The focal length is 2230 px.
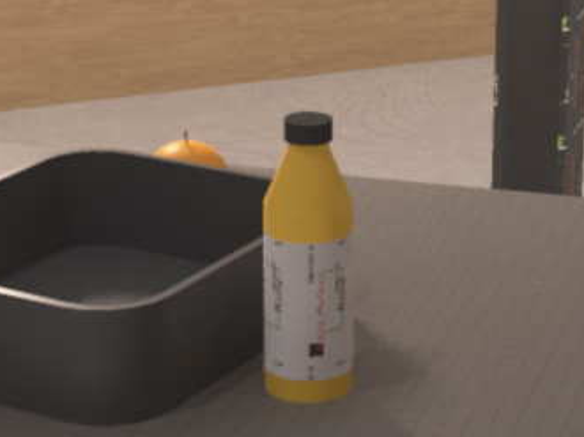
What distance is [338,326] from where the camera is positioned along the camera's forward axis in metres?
1.385

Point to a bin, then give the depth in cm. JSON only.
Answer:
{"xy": [75, 255], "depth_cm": 163.8}

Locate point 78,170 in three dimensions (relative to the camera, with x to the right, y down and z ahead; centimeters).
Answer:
(-15.6, -3.5, 163.8)

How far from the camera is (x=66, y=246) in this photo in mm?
1651

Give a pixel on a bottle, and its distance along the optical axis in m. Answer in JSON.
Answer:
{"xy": [308, 268], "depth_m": 1.364}

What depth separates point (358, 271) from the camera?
1613mm

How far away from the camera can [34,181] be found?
160.8 centimetres

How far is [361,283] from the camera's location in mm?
1589

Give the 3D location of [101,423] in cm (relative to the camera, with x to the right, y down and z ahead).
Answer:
(-11.6, 12.5, 136.3)

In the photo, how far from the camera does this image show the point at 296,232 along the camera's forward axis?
1.358 metres

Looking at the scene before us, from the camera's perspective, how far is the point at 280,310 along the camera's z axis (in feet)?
4.528

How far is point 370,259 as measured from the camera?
5.370 ft
